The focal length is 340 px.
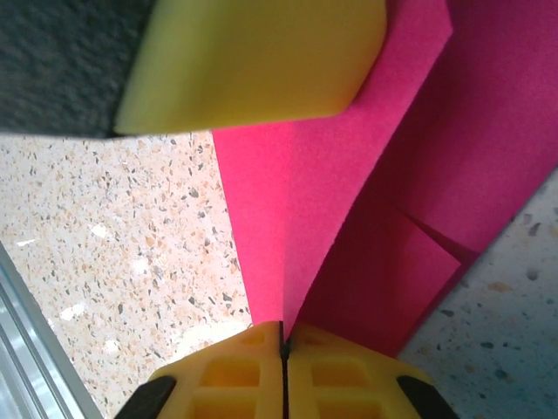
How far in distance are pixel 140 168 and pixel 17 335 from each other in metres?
0.18

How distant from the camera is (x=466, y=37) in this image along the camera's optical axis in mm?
67

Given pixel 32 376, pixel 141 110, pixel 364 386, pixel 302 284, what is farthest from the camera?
pixel 32 376

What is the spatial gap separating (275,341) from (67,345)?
6.50 inches

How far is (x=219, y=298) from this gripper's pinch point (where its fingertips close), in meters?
0.04

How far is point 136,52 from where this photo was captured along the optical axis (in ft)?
0.10

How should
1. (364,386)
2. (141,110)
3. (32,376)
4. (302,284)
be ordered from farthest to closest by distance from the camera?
(32,376)
(302,284)
(364,386)
(141,110)

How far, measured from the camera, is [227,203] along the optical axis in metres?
0.11

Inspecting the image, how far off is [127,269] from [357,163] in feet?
0.39

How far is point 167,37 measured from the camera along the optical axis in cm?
2.9

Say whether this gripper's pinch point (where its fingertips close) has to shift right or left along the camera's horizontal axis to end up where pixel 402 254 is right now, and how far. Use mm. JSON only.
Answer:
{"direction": "right", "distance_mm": 27}

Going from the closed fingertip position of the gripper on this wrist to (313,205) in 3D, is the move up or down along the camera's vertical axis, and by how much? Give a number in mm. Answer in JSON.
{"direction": "up", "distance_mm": 36}

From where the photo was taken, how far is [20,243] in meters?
0.21

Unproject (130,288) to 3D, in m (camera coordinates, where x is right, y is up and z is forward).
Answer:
(-0.065, -0.033, 0.148)

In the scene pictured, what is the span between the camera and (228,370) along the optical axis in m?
0.07

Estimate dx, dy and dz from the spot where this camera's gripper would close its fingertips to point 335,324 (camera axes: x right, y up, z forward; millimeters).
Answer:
(14, 4, 0)

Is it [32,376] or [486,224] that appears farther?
[32,376]

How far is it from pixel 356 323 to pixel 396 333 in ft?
0.03

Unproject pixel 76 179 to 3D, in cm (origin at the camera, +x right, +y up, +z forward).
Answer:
(-9.9, 1.6, 16.4)

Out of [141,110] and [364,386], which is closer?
[141,110]

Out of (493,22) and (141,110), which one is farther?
(493,22)

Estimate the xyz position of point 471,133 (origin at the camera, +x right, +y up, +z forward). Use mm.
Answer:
(39, 16, 70)

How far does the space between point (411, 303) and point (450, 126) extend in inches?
1.62

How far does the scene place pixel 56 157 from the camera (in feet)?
0.57

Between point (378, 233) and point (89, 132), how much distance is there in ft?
0.22

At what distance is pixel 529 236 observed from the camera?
69mm

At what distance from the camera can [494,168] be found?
6.9 cm
